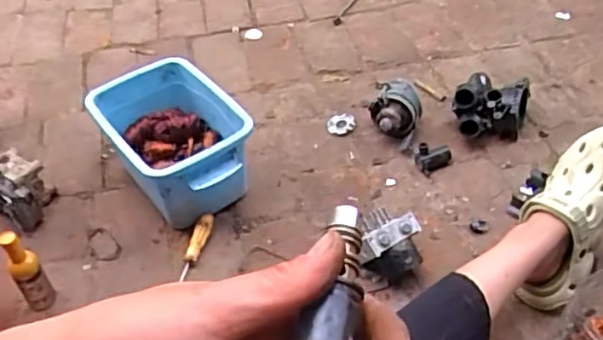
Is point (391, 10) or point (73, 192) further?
point (391, 10)

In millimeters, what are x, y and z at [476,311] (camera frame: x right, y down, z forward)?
(204, 165, 707)

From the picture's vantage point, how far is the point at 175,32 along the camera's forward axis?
148.6cm

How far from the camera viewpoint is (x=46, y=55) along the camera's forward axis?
1.499m

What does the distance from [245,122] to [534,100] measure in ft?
1.844

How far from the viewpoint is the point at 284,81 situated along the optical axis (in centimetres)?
129.0

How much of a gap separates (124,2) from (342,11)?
59.9 centimetres

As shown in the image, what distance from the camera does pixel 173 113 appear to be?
1097 millimetres

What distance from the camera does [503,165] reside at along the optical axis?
1.061 metres

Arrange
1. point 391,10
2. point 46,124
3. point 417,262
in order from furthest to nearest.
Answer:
point 391,10
point 46,124
point 417,262

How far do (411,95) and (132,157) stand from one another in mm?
501

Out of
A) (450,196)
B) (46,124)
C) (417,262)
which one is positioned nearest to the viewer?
(417,262)

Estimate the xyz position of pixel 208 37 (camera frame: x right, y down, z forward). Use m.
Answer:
(-0.224, -0.318, 1.454)

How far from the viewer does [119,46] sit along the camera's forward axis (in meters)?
1.451

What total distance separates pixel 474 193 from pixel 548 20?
536 millimetres

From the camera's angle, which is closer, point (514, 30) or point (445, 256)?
point (445, 256)

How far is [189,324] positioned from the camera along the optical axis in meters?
0.213

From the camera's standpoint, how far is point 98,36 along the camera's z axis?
1.495 metres

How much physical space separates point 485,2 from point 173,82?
0.761 m

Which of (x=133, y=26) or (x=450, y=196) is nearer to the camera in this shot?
(x=450, y=196)

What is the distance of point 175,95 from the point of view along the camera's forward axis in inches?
43.33

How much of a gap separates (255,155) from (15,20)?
2.916 feet

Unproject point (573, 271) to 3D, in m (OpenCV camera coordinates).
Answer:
(0.359, 0.134, 0.800)
